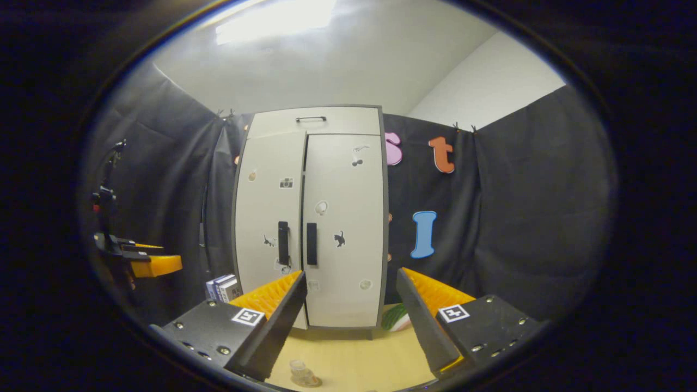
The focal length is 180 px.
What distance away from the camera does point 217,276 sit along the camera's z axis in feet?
2.455

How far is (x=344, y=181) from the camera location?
1.808ft

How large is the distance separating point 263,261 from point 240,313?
529mm

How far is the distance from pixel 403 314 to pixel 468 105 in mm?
1744

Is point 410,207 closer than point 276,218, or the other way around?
point 276,218

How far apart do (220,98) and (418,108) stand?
261.7cm

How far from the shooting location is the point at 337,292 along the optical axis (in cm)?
50.5

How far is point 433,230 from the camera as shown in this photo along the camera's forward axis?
3.028 ft

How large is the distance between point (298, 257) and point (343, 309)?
0.263 m

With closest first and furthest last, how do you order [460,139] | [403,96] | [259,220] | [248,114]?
[259,220] → [248,114] → [460,139] → [403,96]

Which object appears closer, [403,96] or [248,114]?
[248,114]

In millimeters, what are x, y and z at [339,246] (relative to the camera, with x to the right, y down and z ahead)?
(-31, 166, 526)

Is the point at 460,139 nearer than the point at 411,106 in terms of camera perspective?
Yes

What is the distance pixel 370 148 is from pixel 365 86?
174.4 centimetres

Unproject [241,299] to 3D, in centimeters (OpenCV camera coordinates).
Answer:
(-7.5, 7.8, 8.6)

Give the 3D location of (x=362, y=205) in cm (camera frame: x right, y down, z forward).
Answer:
(4.0, 1.9, 54.4)

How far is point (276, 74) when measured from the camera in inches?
52.33

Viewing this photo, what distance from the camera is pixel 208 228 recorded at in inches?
30.32

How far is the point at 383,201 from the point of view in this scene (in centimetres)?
54.8

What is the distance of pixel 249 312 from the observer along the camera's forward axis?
0.067m

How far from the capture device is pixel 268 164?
0.544 meters

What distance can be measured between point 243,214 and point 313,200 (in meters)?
0.258

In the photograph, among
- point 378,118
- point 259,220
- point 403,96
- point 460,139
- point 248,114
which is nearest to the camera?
point 259,220
